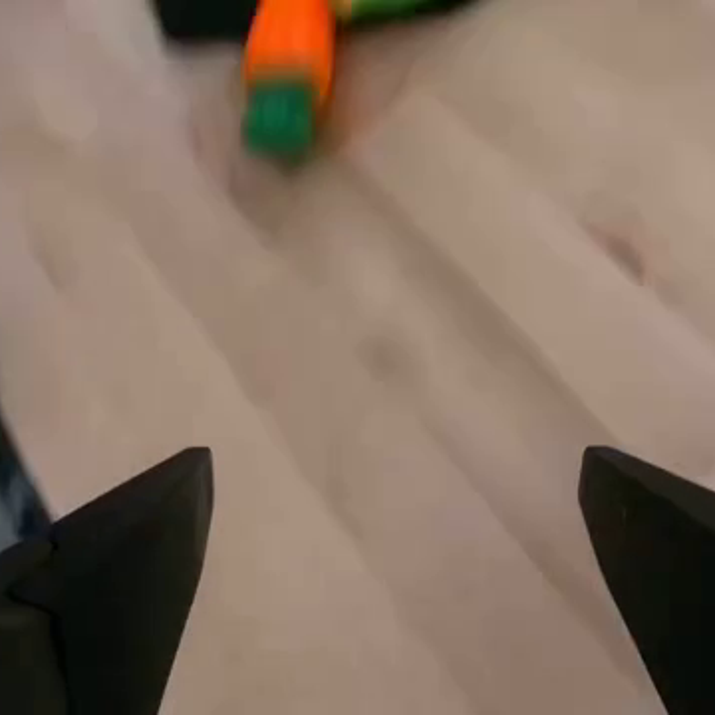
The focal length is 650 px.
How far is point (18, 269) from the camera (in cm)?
32.4
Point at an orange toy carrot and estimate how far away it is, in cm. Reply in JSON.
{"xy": [292, 30], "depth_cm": 25.7}
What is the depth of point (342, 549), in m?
0.23
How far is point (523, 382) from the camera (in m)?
0.23
